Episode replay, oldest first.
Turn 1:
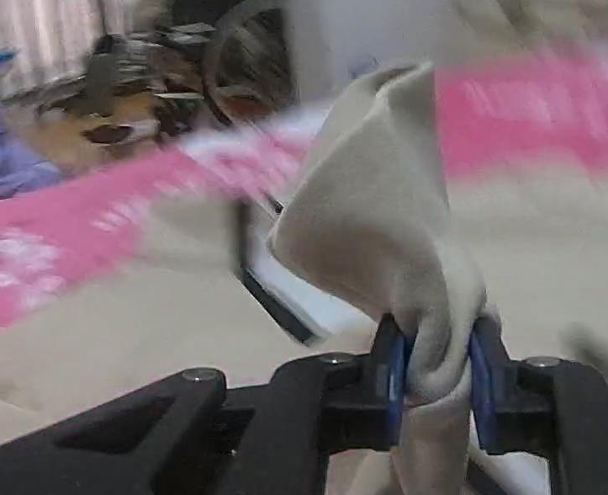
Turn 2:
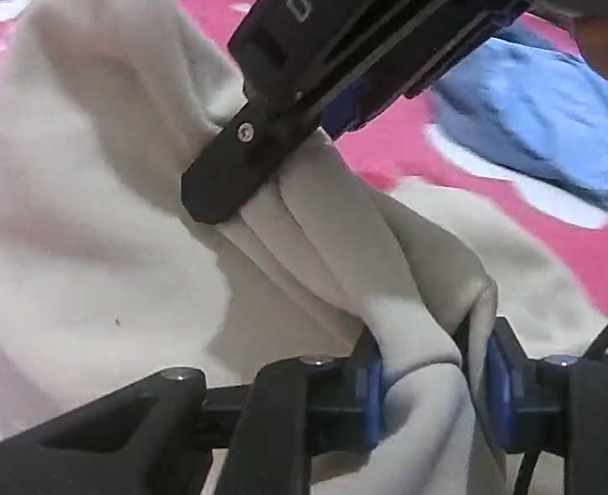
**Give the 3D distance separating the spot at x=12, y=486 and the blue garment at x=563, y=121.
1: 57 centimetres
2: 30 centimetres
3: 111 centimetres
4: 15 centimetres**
1

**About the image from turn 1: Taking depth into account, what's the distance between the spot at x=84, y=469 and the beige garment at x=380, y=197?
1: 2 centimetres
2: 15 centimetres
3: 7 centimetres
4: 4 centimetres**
3

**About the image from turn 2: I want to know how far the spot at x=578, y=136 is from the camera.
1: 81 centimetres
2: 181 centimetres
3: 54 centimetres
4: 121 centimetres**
3

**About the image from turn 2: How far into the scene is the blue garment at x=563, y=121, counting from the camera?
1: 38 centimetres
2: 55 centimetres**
2

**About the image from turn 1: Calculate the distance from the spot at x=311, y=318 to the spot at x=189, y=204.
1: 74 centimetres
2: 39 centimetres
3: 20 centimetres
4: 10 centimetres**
3

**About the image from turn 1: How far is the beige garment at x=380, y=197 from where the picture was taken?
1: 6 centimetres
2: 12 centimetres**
2

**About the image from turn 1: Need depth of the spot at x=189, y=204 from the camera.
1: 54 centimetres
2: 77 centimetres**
1

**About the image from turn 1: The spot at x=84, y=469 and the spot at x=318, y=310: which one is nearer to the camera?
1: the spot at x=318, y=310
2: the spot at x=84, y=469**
2

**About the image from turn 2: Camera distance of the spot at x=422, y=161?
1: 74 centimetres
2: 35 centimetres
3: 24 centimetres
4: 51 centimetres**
4

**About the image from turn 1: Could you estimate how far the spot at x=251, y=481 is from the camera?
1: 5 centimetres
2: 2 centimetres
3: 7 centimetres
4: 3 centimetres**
3

